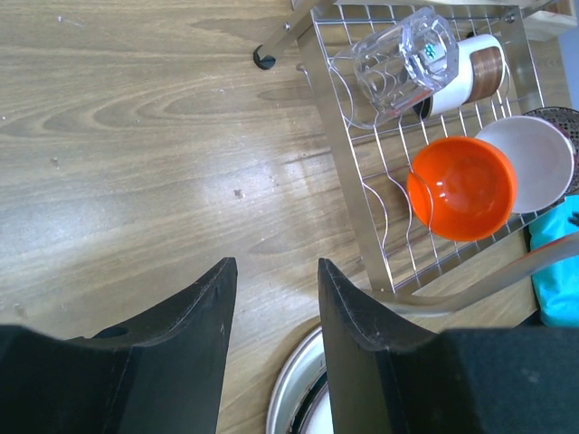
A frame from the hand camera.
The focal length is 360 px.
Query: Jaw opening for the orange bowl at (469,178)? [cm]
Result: 10.9 cm
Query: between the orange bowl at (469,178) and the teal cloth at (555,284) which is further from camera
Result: the teal cloth
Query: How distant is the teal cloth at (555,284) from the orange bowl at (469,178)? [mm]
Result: 341 mm
